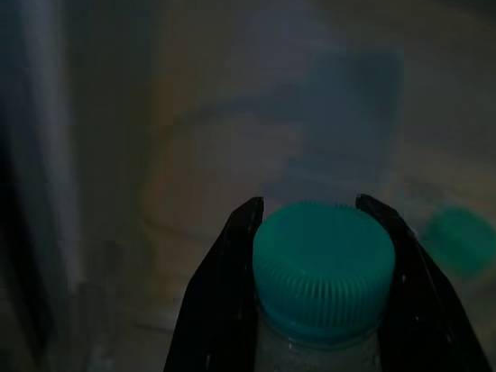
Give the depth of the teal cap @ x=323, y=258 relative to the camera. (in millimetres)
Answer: Roughly 66 millimetres.
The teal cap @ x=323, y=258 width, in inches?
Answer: Roughly 1.0 inches.
